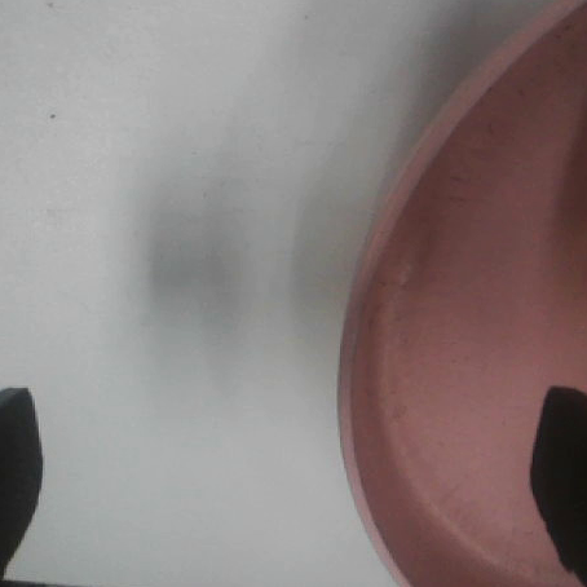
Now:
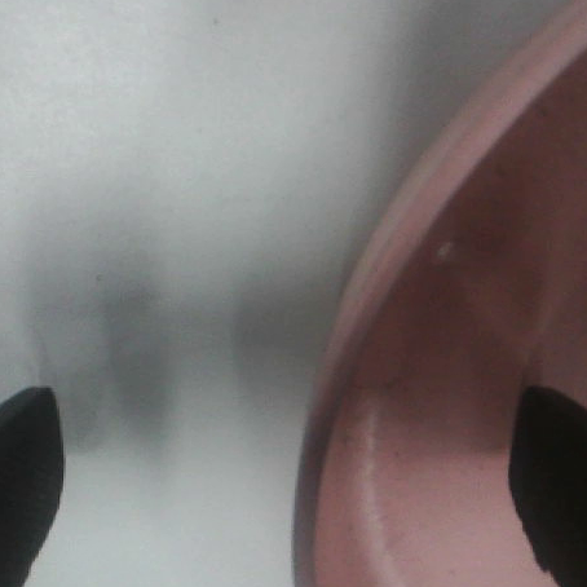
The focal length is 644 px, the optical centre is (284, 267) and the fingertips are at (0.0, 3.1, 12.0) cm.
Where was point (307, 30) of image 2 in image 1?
[367, 25]
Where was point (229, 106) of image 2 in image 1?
[309, 75]
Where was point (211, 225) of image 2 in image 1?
[288, 159]
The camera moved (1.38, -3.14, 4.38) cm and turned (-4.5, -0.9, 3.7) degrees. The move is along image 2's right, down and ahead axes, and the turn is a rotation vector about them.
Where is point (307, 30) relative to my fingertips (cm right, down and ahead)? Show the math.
Match in image 1: (367, 25)
Lens distortion: small
Corrected for the turn = (367, 25) rotated by (4.5, 0.9, -3.7) degrees = (362, -41)
Parallax in y = -41 - 30 = -71 px
Pixels from centre = -41 - 267 = -308 px
Depth = (focal length * move down - pixels from centre * move ahead) / parallax = (644 * (-3.14) - (-308) * 4.38) / (-71) = (-2022.16 - (-1349.04)) / (-71) = -673.12 / (-71) = 9.5 cm
Right of the camera = (x - centre x) * depth / focal length = (307 - 284) * 9.5 / 644 = 0.3 cm
Down from the camera = (y - centre y) * depth / focal length = (30 - 267) * 9.5 / 644 = -3.5 cm
From the fingertips = (right, down, depth) - fingertips = (0.3, -3.5, 9.5) - (0.0, 3.1, 12.0) = (0.3, -6.6, -2.5) cm
Between the fingers? no
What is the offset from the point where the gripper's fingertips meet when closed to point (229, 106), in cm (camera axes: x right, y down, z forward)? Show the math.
Match in image 1: (309, 75)
Lens distortion: small
Corrected for the turn = (309, 75) rotated by (4.5, 0.9, -3.7) degrees = (305, 17)
Parallax in y = 17 - 106 = -89 px
Pixels from centre = 17 - 267 = -250 px
Depth = (focal length * move down - pixels from centre * move ahead) / parallax = (644 * (-3.14) - (-250) * 4.38) / (-89) = (-2022.16 - (-1095)) / (-89) = -927.16 / (-89) = 10.4 cm
Right of the camera = (x - centre x) * depth / focal length = (229 - 284) * 10.4 / 644 = -0.9 cm
Down from the camera = (y - centre y) * depth / focal length = (106 - 267) * 10.4 / 644 = -2.6 cm
From the fingertips = (right, down, depth) - fingertips = (-0.9, -2.6, 10.4) - (0.0, 3.1, 12.0) = (-0.9, -5.7, -1.6) cm
Between the fingers? no
